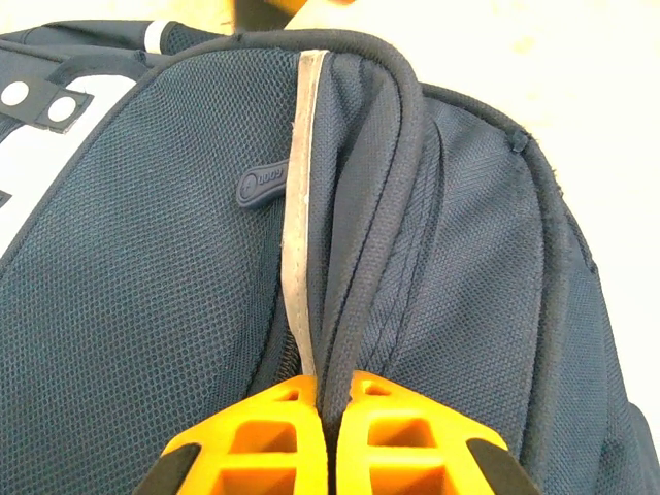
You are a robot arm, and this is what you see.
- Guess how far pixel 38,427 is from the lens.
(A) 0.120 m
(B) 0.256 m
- A
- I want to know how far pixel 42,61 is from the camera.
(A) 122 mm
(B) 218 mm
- B
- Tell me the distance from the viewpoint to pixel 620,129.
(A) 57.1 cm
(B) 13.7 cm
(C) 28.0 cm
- C
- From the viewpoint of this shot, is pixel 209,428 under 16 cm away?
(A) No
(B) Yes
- B
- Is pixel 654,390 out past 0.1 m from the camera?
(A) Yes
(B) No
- A
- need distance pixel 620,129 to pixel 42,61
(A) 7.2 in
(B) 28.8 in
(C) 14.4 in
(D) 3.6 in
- C
